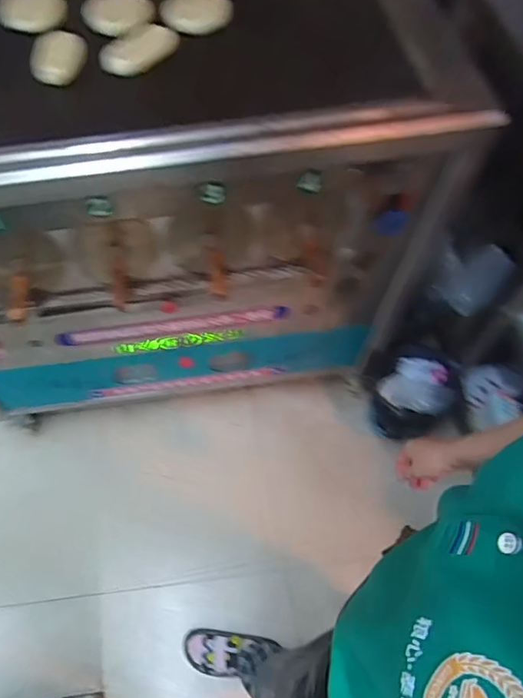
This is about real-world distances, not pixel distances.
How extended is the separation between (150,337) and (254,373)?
36.9 centimetres

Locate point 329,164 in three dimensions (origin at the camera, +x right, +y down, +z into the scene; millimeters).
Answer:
(107, -304, 928)

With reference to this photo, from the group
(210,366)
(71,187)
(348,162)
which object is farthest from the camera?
(210,366)

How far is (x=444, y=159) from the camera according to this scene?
0.993m

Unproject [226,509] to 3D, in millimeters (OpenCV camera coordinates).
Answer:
(-104, 473, 1375)

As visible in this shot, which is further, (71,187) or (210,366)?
(210,366)

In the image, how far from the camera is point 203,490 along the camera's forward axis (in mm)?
1404

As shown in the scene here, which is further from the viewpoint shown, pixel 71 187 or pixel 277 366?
pixel 277 366

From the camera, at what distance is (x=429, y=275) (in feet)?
4.458

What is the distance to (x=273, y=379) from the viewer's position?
60.07 inches

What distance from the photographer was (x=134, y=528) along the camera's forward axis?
134.4cm

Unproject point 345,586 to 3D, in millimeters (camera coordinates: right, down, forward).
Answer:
(229, 656, 1293)

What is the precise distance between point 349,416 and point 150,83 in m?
1.028

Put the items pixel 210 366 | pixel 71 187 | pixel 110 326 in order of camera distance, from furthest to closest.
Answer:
pixel 210 366 > pixel 110 326 > pixel 71 187

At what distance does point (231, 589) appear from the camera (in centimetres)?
127.9

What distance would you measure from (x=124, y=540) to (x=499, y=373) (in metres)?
1.166

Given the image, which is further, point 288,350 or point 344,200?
point 288,350

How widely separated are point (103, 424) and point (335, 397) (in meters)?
0.757

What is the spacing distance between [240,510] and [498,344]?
2.834 feet

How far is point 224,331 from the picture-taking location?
4.166 ft

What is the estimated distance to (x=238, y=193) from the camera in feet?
3.074

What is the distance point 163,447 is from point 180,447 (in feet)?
0.184

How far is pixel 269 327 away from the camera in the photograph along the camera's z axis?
1285mm
